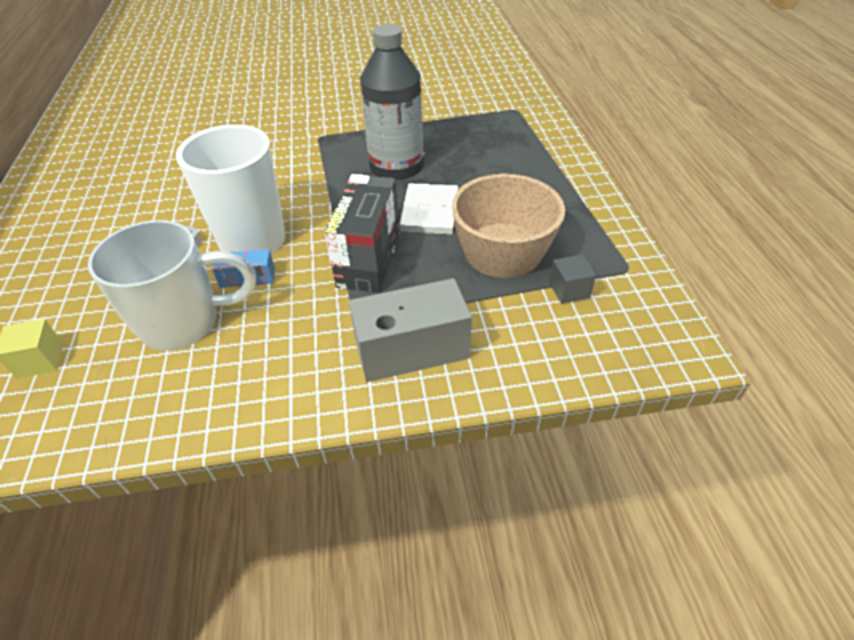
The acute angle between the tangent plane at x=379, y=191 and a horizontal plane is 0 degrees.
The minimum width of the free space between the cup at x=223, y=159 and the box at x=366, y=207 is 7.1 centimeters.
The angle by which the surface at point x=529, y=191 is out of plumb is 11 degrees.
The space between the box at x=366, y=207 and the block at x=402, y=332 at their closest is 5.1 centimeters.
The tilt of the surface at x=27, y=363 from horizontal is 90 degrees.
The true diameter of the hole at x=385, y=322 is 1.6 centimeters.
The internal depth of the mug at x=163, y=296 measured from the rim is 7.8 centimeters.
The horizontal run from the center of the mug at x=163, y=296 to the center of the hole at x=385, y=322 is 20.8 centimeters.
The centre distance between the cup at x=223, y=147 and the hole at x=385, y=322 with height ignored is 23.1 centimeters.
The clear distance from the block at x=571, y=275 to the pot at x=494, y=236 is 1.4 centimeters.
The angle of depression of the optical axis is 48 degrees.
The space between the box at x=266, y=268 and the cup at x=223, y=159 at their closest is 1.3 centimeters.
